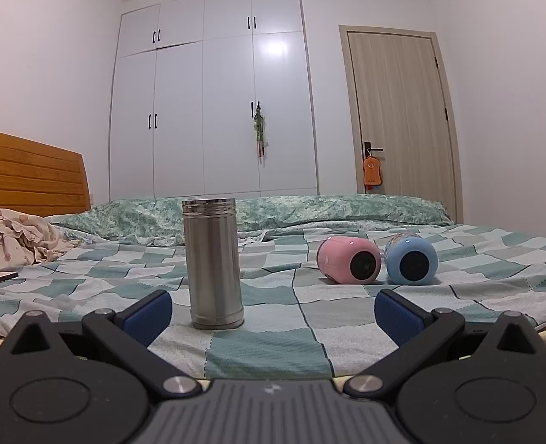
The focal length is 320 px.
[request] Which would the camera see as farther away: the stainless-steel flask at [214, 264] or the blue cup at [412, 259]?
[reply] blue cup
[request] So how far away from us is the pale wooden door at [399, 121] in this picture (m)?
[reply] 2.36
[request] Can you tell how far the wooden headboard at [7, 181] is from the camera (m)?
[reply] 1.20
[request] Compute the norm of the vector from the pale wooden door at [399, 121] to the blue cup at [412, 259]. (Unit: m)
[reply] 2.27
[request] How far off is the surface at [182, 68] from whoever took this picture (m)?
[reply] 2.42
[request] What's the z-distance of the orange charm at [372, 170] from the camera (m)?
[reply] 2.34
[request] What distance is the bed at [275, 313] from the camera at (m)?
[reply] 0.38
